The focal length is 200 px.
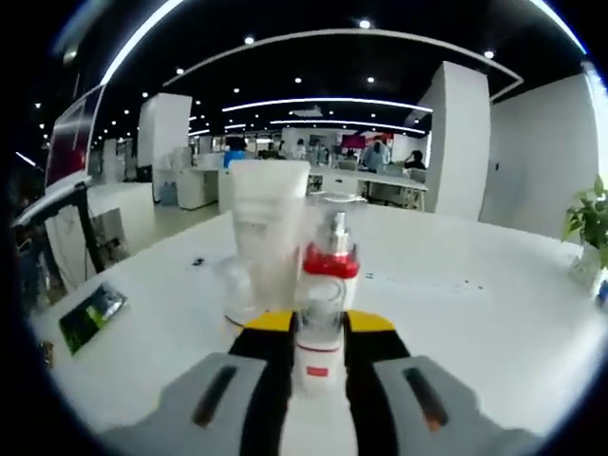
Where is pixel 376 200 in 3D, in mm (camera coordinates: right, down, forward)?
(946, -356, 3095)

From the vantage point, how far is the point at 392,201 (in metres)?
3.023

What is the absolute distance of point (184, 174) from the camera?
2942 mm

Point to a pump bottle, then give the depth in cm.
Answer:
[323,285], 11.0 cm

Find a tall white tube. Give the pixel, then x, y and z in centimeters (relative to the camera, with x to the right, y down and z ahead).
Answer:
(268, 233), at (-3.2, 0.7, 12.8)

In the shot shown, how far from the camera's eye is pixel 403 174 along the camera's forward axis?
3.312m

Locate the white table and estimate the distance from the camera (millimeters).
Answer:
(475, 314), 210 millimeters

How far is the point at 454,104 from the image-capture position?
1619 millimetres

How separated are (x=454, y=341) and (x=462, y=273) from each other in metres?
0.206

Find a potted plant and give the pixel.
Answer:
[588, 223]

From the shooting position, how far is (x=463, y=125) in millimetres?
1664

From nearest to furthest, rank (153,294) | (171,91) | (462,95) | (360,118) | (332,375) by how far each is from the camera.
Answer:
(332,375) < (153,294) < (462,95) < (171,91) < (360,118)

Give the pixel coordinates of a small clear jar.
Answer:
[234, 290]

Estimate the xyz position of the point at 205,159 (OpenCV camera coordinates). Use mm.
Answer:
(-1932, -1104, 2924)

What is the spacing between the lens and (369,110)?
15.296ft

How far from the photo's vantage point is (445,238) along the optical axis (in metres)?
0.512

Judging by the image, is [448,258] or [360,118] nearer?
[448,258]

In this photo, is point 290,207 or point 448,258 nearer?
point 290,207

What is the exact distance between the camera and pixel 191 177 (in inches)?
116.66

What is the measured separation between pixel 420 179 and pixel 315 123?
3291 millimetres

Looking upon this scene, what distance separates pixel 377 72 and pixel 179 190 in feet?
14.013

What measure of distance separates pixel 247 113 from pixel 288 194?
6053mm
